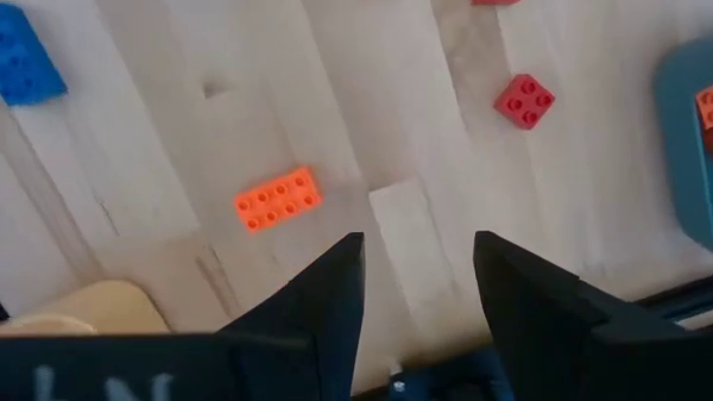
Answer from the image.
Reading the picture like a line of English text, which of the orange block at x=281, y=199 or the red block at x=524, y=101 would you reach first?

The orange block.

Compared with the red block at x=524, y=101, which side edge of the frame is the orange block at x=281, y=199 closer to, right or left?

Left.

Cropping in from just one edge, from which edge, bottom or top, would the red block at x=524, y=101 survive longer than the orange block at x=281, y=199?

Bottom.

